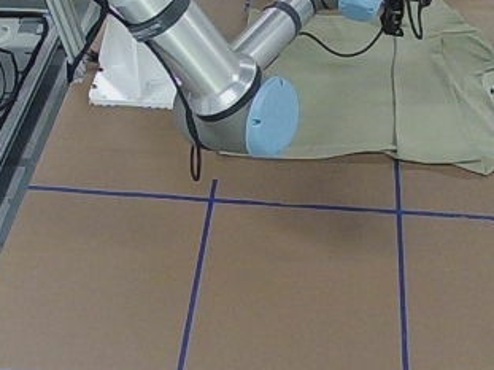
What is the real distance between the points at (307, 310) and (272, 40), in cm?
50.0
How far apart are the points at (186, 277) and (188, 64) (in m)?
0.502
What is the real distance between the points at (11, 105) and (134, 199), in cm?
150.2
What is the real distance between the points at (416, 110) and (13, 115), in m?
1.774
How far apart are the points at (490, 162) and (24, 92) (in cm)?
198.5
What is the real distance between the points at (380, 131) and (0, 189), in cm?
162.7
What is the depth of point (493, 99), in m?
1.429
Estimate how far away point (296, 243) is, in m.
1.191
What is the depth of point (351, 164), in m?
1.311
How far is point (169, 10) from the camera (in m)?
0.706
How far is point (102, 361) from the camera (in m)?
1.046
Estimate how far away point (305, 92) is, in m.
1.445
